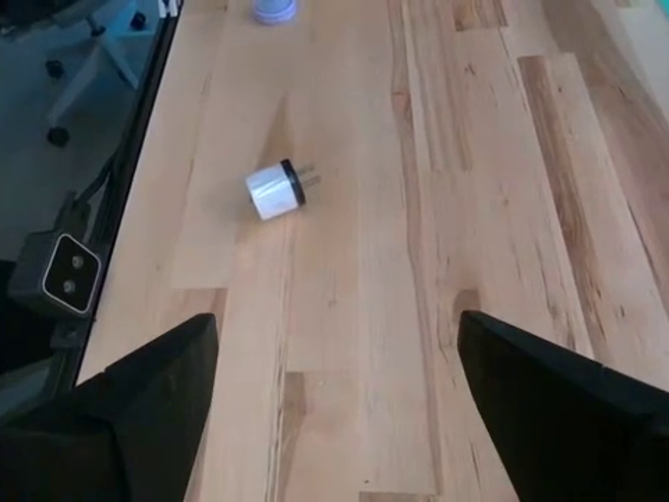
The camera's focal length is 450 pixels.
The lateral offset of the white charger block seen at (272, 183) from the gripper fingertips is 0.033 metres to the left.
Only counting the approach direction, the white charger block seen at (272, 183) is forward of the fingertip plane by 0.210 metres.
